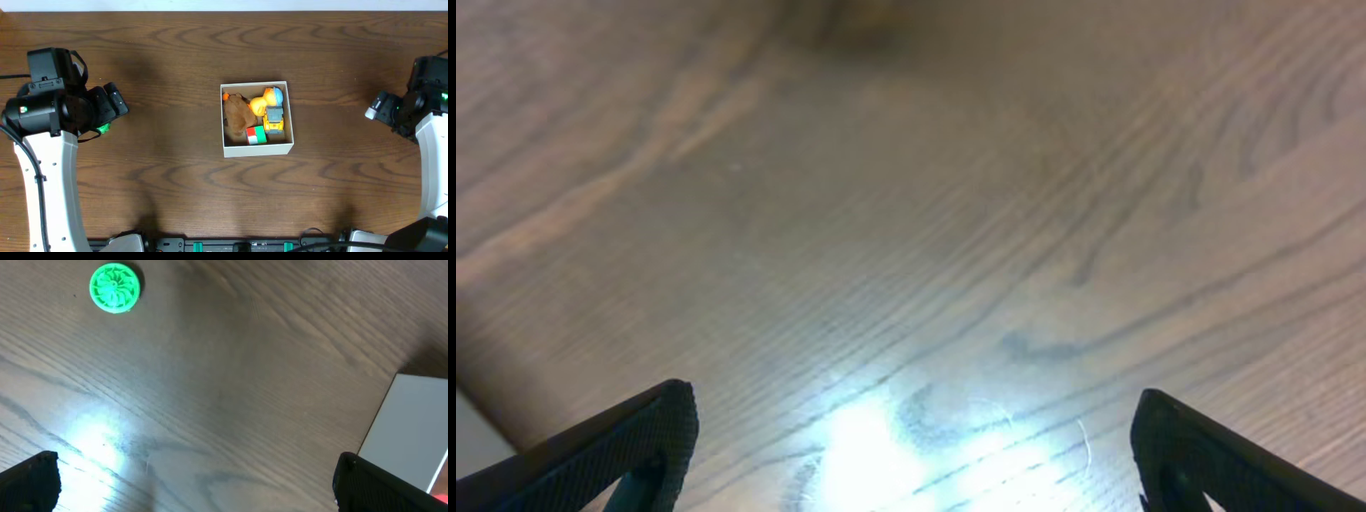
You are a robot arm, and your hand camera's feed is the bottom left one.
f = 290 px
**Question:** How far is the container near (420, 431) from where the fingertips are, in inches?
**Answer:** 12.8

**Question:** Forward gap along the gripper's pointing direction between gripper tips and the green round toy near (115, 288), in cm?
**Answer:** 23.6

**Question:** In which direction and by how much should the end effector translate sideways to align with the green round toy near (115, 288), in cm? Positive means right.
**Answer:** -8.1

